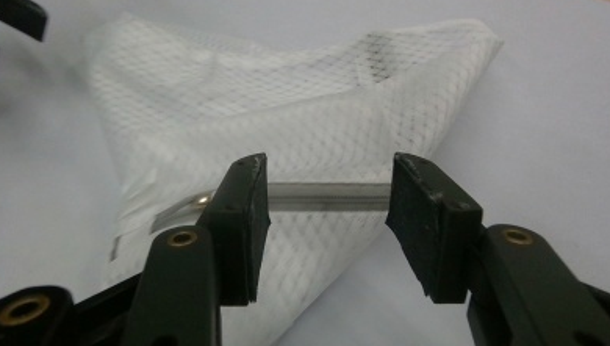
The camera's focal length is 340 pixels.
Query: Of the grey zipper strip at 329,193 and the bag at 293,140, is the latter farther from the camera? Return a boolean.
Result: true
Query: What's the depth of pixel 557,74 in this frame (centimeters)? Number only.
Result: 22
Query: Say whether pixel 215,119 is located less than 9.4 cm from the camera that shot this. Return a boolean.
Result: false
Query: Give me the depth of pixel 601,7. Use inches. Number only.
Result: 10
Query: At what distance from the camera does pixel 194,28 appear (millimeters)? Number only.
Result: 299
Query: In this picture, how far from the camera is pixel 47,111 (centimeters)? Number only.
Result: 27
